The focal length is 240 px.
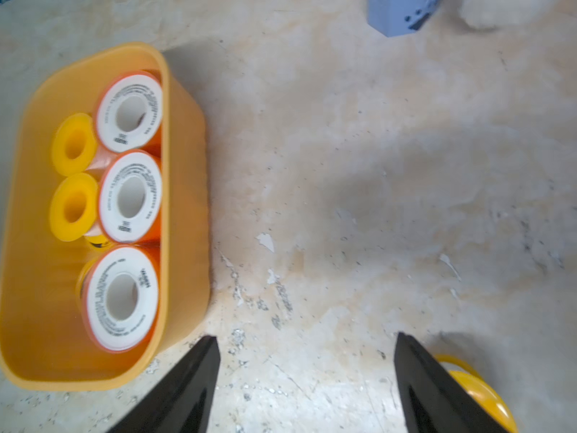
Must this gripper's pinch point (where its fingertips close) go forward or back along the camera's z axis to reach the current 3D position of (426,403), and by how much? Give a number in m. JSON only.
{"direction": "back", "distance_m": 0.023}

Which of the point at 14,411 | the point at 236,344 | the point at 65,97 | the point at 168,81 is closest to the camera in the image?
the point at 168,81

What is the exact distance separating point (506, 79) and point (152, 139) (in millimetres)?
282

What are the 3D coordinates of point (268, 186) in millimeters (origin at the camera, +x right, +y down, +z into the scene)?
(-17, -26, 221)

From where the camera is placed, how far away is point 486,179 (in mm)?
172

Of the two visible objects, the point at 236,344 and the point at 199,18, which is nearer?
the point at 236,344

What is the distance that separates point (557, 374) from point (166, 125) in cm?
30.1

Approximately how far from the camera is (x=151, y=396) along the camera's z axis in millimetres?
65

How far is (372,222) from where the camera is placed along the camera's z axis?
0.627ft

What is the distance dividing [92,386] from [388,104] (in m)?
0.29

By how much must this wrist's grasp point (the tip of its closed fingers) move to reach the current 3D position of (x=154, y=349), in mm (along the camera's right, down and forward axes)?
(-85, 27, 56)

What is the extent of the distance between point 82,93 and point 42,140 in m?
0.06

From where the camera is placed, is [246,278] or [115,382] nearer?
[115,382]

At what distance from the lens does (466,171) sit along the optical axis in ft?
0.58

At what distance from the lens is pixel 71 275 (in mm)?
235

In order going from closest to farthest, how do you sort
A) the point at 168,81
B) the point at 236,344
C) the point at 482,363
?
the point at 482,363
the point at 168,81
the point at 236,344

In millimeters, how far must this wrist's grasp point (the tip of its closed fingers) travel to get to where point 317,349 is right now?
107

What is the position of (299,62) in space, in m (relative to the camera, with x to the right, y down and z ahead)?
(0.012, -0.138, 0.230)

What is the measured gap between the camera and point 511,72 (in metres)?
0.18

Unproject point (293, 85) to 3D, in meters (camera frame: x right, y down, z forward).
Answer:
(0.005, -0.116, 0.228)

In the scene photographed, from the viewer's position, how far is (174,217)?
17.3cm

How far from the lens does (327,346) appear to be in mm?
188

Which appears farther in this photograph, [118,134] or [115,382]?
[118,134]

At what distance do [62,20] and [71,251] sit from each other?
1.084 feet

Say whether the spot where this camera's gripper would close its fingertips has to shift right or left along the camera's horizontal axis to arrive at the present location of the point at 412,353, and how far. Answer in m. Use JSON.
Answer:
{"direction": "right", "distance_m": 0.038}

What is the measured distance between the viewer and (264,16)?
249mm

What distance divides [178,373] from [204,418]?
1.05 inches
